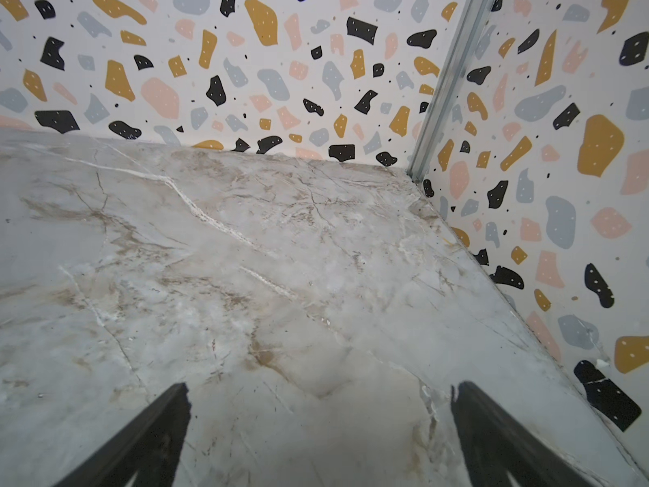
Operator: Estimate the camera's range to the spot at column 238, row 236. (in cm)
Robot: 32.2 cm
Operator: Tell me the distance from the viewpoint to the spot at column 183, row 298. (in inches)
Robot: 9.7 in
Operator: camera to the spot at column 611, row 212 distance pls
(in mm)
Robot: 284 mm
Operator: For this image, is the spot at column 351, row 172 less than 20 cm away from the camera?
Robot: no
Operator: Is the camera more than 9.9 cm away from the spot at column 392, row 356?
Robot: yes
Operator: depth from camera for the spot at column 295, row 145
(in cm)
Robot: 54.1 cm
